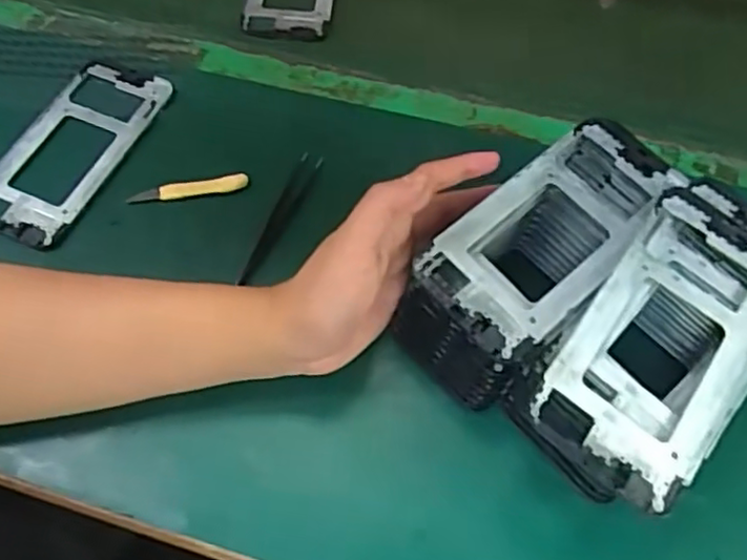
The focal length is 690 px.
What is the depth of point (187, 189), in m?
0.461
